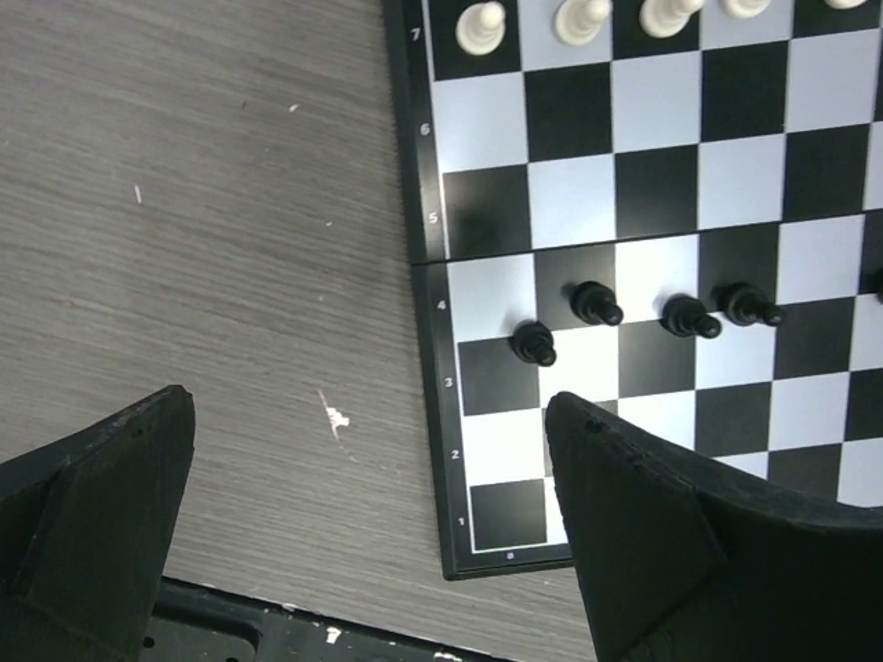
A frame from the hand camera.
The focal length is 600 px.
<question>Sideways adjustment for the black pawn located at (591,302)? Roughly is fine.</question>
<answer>8 centimetres to the right.</answer>
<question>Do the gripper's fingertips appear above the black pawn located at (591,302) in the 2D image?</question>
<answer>No.</answer>
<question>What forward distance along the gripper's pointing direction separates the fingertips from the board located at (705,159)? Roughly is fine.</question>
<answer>Roughly 11 centimetres.</answer>
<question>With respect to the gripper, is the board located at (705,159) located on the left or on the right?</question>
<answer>Right.</answer>
